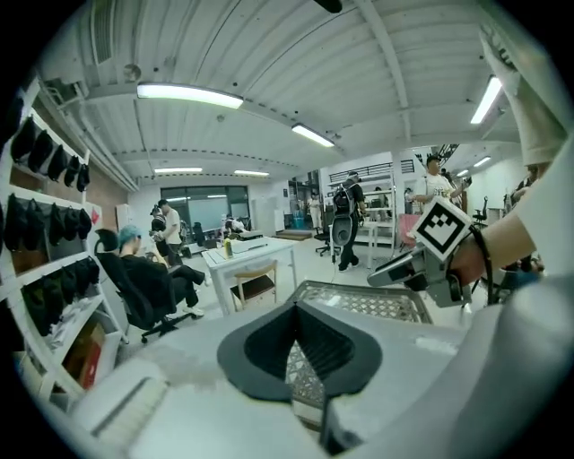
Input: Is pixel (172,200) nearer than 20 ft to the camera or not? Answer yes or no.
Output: yes
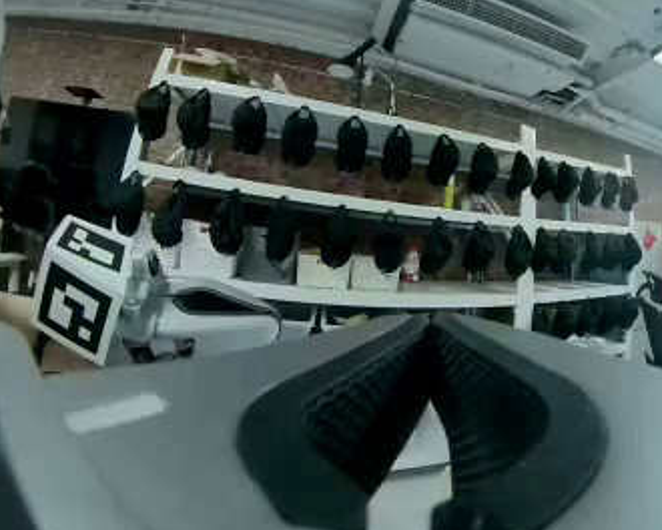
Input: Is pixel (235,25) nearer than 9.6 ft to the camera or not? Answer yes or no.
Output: yes
